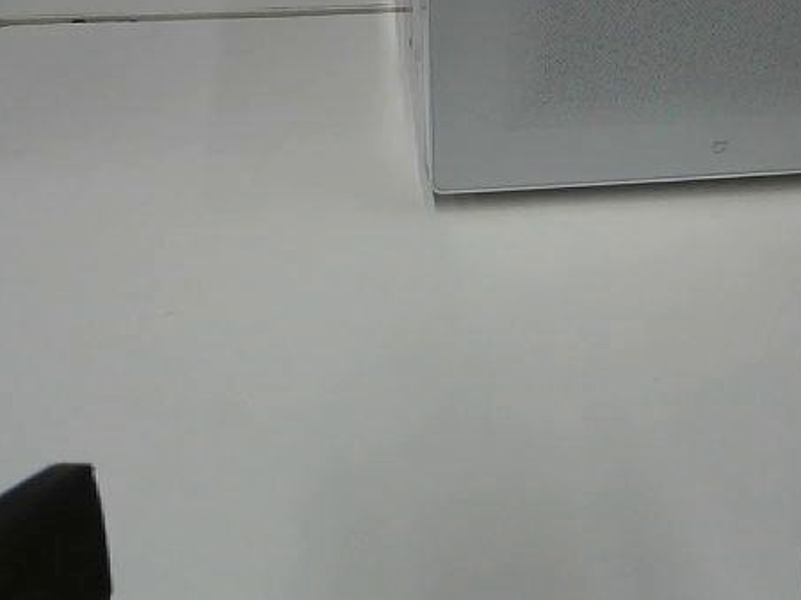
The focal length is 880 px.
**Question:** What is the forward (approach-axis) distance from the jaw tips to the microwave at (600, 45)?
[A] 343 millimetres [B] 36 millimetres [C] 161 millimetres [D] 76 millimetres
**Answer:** [A] 343 millimetres

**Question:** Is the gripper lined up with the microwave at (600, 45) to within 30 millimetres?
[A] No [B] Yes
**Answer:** [A] No

